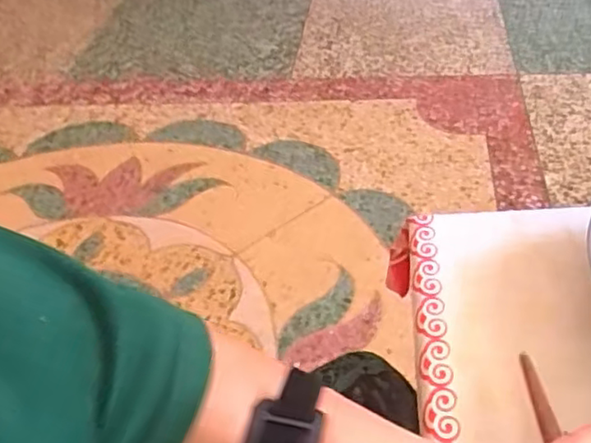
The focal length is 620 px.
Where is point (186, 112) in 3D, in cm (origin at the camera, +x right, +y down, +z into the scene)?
(-29.1, -31.0, 184.7)

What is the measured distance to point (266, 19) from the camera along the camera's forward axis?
222.4 cm

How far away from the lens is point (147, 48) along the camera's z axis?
2103mm

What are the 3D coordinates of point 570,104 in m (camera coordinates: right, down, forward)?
(0.783, -0.336, 1.656)

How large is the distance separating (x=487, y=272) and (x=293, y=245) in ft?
3.023

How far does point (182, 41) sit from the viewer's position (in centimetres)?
213.4

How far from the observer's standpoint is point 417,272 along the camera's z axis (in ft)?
1.791

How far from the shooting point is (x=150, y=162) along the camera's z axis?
1.692 metres

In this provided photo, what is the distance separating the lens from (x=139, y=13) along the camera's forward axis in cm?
227.6

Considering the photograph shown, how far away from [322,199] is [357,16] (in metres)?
0.903

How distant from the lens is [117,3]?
235.3 centimetres

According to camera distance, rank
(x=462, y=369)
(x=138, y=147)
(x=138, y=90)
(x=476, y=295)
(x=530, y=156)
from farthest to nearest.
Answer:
(x=138, y=90) > (x=138, y=147) > (x=530, y=156) > (x=476, y=295) > (x=462, y=369)

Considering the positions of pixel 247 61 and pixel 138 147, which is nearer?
pixel 138 147

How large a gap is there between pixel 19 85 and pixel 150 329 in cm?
191.0

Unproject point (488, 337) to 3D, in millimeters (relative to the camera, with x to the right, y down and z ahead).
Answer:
(153, 93, 479)

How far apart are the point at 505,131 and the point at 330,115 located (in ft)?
1.595

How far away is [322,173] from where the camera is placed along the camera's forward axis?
1589mm

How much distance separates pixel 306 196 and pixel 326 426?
1.214 meters

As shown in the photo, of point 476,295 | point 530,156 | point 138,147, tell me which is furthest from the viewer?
point 138,147

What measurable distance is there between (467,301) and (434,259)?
0.057 m

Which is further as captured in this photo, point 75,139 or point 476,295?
point 75,139

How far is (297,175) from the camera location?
158.1cm

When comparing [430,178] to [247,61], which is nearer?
[430,178]
